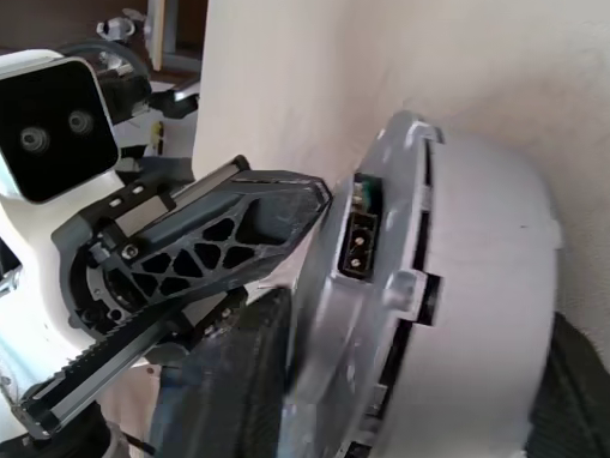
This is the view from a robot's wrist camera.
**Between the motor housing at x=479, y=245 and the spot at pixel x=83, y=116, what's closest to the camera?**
The motor housing at x=479, y=245.

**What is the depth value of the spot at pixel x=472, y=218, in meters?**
Looks like 0.076 m.

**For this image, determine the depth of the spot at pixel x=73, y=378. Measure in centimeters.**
Roughly 13.8 cm.

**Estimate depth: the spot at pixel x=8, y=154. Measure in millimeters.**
143 mm from the camera.

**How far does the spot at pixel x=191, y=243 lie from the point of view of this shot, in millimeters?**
It's about 129 mm away.

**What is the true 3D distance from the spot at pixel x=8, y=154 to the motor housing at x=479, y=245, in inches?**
I get 5.4 in.

